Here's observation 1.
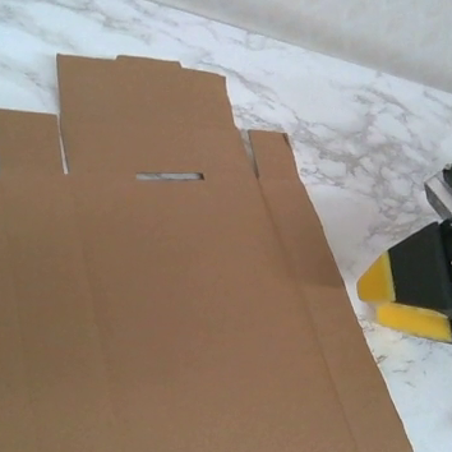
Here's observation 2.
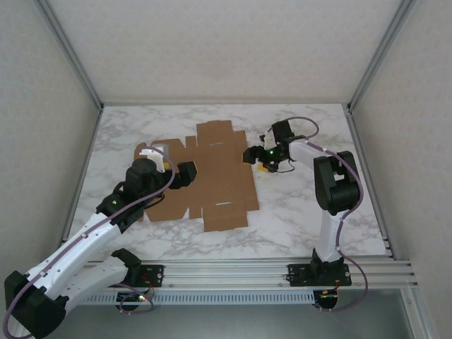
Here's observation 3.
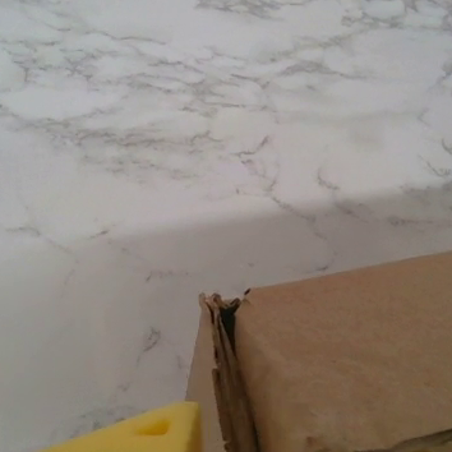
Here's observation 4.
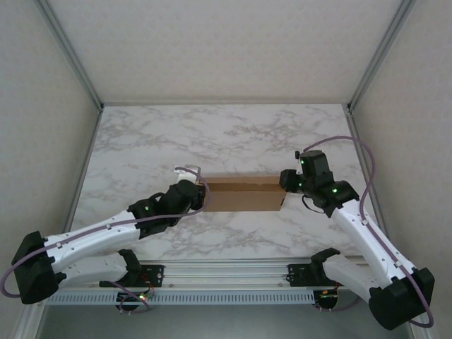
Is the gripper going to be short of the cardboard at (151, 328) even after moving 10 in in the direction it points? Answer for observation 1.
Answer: No.
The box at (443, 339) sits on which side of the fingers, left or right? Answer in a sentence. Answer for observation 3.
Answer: For the box at (443, 339), it's right.
